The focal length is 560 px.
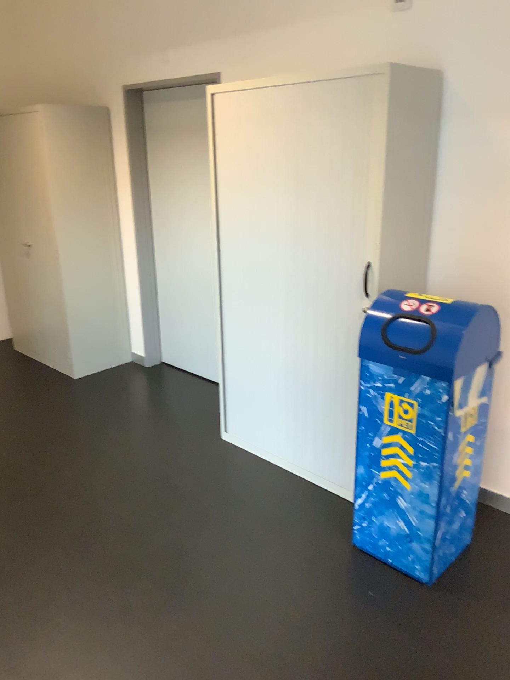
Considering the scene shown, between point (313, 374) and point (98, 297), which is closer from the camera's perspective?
point (313, 374)

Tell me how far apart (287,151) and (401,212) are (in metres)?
0.58

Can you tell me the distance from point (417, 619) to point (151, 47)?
347 centimetres

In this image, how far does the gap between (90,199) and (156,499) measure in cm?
227

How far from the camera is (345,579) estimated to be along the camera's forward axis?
2207 millimetres

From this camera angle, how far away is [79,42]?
4.04 m

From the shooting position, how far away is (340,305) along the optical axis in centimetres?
251

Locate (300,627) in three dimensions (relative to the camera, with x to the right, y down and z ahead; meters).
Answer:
(0.16, 1.03, 1.98)

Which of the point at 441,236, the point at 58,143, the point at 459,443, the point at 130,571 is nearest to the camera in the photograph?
the point at 459,443

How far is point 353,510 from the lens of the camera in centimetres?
240

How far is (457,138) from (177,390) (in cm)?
245

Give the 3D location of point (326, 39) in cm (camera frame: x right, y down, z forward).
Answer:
(35, -139, 269)

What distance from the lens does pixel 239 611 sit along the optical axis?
80.7 inches

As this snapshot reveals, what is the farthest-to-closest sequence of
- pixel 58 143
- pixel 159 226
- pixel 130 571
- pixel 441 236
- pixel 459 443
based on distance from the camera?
pixel 159 226 → pixel 58 143 → pixel 441 236 → pixel 130 571 → pixel 459 443

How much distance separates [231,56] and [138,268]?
67.2 inches

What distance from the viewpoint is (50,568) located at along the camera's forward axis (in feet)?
7.45

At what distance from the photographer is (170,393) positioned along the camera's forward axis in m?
3.94

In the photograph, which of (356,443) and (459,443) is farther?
(356,443)

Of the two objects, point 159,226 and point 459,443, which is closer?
point 459,443

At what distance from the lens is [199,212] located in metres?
3.82

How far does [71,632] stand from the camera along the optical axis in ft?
6.43

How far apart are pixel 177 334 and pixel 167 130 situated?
147 cm

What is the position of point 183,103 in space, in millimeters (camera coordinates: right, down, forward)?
(-461, -1494, 3686)
